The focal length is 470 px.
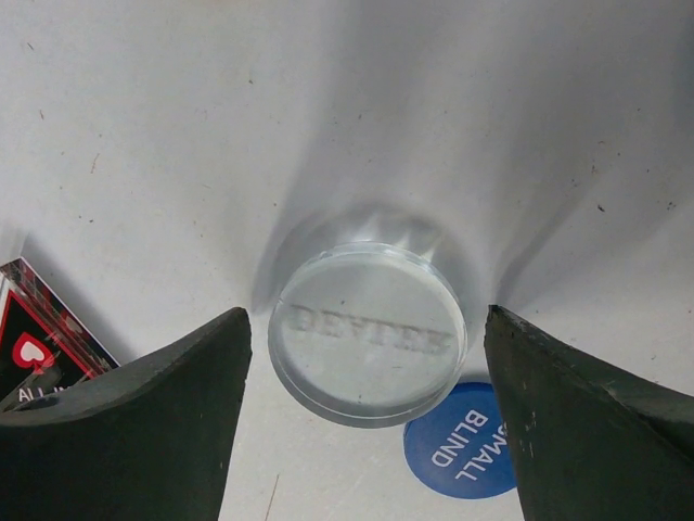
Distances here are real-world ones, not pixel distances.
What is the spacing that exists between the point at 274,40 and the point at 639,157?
106 mm

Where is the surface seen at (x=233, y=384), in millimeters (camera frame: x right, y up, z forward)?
(-31, -34, 130)

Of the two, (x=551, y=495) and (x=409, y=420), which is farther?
(x=409, y=420)

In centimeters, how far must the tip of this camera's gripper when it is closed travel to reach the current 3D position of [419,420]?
4.3

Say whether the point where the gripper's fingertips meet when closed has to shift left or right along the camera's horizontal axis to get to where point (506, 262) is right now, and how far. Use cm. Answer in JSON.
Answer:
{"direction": "right", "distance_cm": 4.3}

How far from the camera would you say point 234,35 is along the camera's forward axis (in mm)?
127

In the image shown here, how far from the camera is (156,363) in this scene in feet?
0.321

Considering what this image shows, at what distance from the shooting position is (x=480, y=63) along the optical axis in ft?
0.404

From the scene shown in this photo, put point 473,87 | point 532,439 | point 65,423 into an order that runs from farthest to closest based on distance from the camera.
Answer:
point 473,87 > point 532,439 > point 65,423

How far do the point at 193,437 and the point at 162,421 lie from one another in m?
0.017

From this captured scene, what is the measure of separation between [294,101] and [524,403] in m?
0.100

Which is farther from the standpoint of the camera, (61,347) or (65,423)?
(61,347)

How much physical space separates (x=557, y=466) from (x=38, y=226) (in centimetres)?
16.2

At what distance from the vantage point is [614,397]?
2.94 inches

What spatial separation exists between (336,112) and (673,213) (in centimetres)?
10.2

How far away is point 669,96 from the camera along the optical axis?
12.1cm

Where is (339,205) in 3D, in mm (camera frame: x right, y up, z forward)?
(-2, 16, 140)

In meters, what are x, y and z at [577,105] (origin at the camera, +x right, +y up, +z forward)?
(0.063, 0.042, 0.124)

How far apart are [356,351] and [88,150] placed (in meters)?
0.103

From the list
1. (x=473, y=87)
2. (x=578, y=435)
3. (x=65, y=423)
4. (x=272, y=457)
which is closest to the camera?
(x=65, y=423)

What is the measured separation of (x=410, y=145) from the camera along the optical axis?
132mm

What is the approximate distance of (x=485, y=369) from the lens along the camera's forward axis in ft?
0.506

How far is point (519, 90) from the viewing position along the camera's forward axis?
0.124m

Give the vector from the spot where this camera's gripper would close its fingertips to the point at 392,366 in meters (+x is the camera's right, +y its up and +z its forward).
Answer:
(0.009, -0.018, 0.007)

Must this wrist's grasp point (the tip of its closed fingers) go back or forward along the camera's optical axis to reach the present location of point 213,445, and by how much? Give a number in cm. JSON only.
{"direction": "back", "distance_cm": 3.6}

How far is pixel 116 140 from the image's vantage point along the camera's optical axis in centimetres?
14.0

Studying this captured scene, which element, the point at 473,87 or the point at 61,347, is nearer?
the point at 473,87
